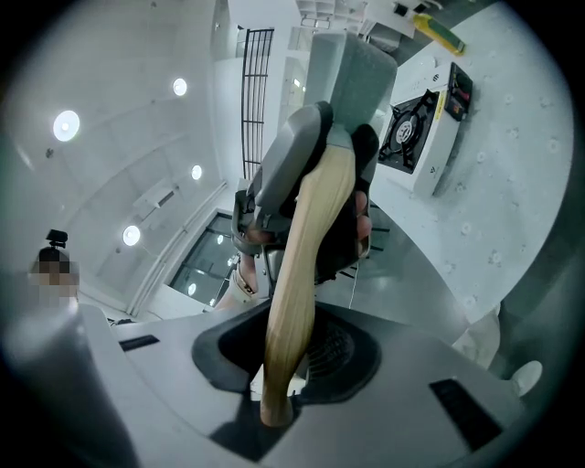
The straight-line distance between the surface at (395, 240) and the surface at (206, 146) is 6.67 m.
When the surface at (225, 222) and the surface at (281, 105) are compared by distance to the camera, the closer is the surface at (281, 105).
The estimated distance from the surface at (281, 105) to the surface at (210, 131) is 3.08 m.
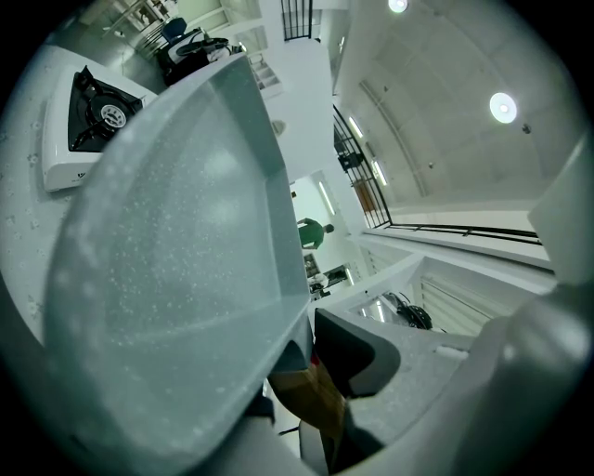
The straight-line distance between the surface at (292, 114) and the surface at (413, 138) is 4.86 m.
When the surface at (425, 263) and the surface at (413, 138) are compared by distance to the camera, the closer is the surface at (425, 263).
The estimated distance from the surface at (425, 263) to the surface at (364, 152) is 6.50 m.
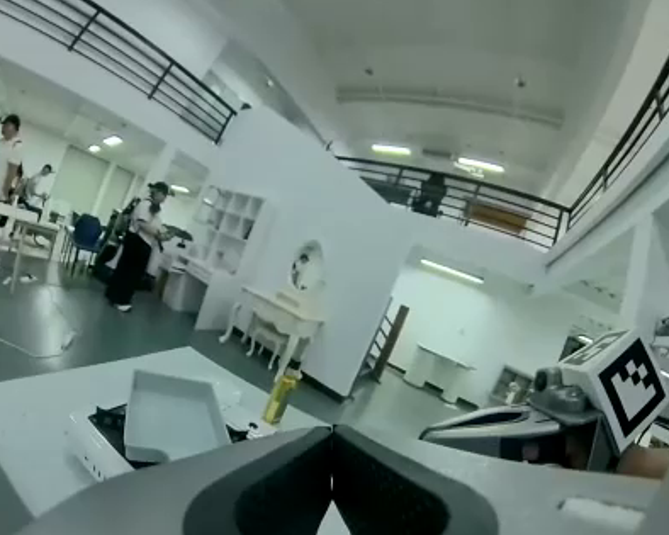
The straight-line distance between the pan at pixel (174, 411) and the surface at (167, 250) is 3.95 m.
When the pan at pixel (174, 411) and the surface at (510, 274) are compared by distance to the camera, the closer is the pan at pixel (174, 411).
The estimated distance from the surface at (286, 299) to the surface at (320, 245) is 0.75 m.
